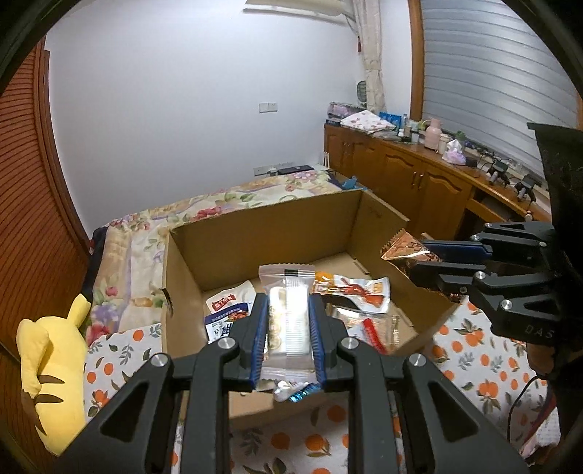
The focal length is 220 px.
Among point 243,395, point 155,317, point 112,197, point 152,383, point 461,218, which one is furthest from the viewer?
point 112,197

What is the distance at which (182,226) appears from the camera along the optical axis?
0.872 feet

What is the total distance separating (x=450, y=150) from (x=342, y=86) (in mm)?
1340

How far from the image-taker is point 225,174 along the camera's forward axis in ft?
6.25

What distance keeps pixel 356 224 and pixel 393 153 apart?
133.6 centimetres

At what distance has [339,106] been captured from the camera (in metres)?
1.76

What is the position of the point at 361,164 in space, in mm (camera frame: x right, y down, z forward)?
(609, -651, 1756)

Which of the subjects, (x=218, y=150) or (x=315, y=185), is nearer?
(x=315, y=185)

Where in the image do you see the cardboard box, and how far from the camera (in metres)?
[189,255], 0.290 metres

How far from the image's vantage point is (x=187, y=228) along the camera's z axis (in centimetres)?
27.0

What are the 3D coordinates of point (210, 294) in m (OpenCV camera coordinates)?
(-0.124, 0.082, 0.328)

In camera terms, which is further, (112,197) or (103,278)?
(112,197)

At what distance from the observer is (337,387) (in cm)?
6.5

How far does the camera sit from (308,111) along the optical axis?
186.3cm

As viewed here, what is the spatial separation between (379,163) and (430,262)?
5.442 ft

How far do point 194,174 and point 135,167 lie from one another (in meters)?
0.55

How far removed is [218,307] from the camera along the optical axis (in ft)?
1.00

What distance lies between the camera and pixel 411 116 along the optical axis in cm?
145.3
